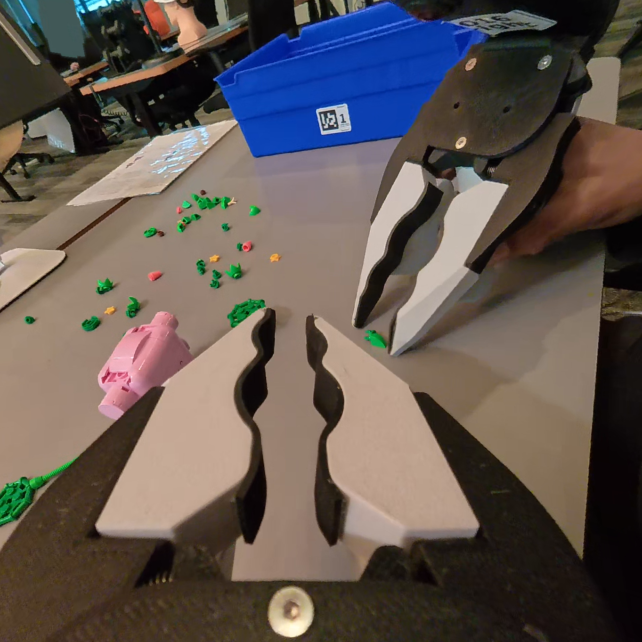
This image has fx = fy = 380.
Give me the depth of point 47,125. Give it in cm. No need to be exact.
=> Approximately 431cm
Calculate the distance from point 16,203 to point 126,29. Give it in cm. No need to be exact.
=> Approximately 250cm
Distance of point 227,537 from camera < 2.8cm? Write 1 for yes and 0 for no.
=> 0
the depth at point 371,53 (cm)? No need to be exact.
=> Approximately 42cm
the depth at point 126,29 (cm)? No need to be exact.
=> Approximately 215cm
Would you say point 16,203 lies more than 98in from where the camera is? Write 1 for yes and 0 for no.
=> 1
